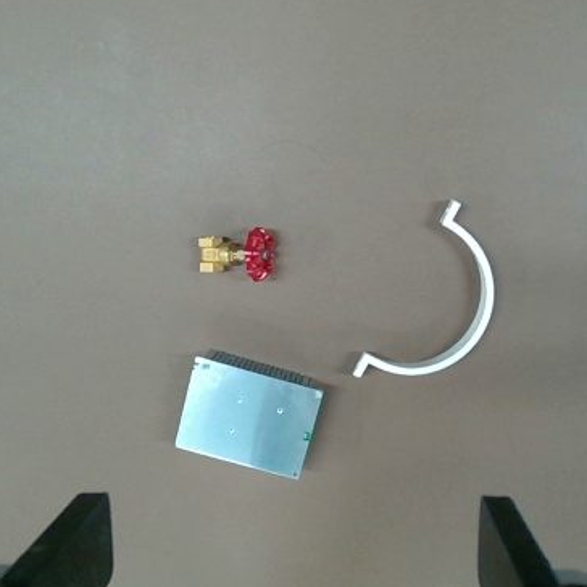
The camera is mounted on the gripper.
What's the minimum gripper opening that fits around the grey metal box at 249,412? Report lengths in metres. 0.129 m, roughly.
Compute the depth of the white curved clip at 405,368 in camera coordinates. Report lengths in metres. Roughly 0.624 m.
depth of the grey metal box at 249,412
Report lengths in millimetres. Somewhere near 620 mm.
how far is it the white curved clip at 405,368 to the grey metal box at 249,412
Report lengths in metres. Around 0.161 m, point to point.
